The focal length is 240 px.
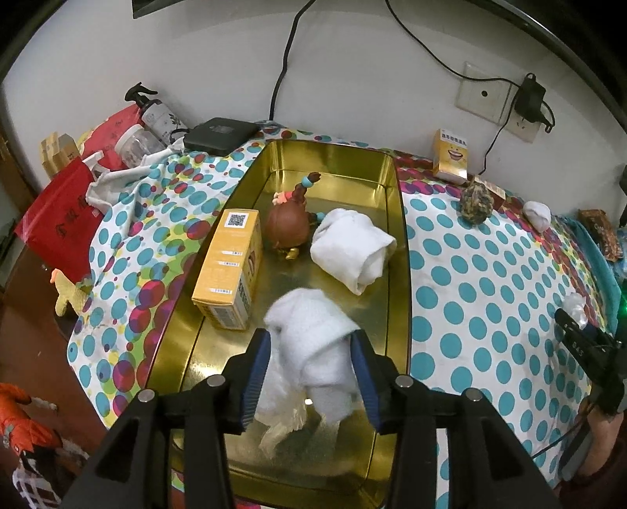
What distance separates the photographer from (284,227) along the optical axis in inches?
7.82

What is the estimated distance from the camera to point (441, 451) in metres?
0.130

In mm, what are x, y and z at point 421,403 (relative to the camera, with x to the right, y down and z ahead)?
(36, 43, 62)

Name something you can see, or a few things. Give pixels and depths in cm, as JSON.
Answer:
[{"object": "gold tray", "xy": [400, 251], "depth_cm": 18.7}, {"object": "white towel", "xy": [310, 352], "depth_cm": 10.7}]

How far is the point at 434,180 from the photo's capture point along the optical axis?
0.317 meters

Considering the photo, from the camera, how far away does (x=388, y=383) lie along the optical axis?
0.075m

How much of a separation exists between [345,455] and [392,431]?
10.8 cm

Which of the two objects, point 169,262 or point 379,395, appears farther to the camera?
point 169,262

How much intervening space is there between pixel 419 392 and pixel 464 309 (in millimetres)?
178

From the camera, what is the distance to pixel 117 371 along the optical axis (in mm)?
156

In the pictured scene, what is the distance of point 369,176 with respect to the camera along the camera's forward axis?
288mm

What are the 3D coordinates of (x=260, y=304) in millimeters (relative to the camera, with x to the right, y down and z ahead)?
(-41, 29, 197)

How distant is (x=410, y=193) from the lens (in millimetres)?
294

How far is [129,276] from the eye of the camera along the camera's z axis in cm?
21.4

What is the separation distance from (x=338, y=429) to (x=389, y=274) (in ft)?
0.460

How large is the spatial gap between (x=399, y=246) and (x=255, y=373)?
0.153 m

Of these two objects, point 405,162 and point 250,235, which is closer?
point 250,235

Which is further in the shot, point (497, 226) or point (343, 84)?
point (343, 84)
